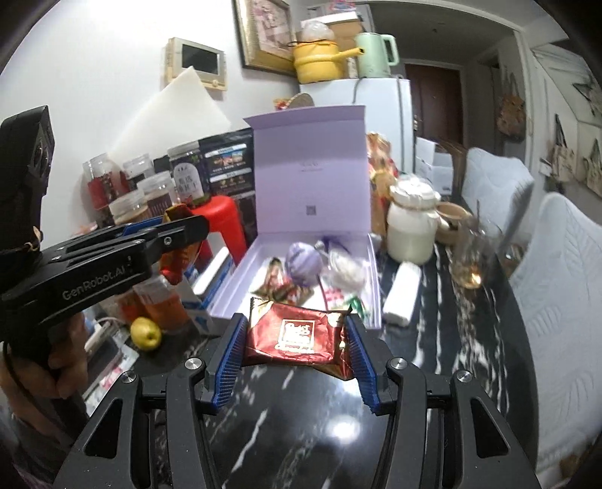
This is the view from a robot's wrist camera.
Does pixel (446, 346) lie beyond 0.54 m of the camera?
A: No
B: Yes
A
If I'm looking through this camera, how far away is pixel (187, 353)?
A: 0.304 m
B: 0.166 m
A
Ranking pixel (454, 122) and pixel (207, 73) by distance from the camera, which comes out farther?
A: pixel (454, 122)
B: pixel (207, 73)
A
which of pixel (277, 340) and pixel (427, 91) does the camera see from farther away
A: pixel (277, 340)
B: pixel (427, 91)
B
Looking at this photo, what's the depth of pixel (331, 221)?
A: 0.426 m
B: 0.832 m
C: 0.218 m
A
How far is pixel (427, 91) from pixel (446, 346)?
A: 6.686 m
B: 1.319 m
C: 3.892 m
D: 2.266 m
C
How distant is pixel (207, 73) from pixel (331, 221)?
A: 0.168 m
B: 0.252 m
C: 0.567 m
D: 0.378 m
C
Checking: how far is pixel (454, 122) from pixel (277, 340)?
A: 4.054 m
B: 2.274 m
A
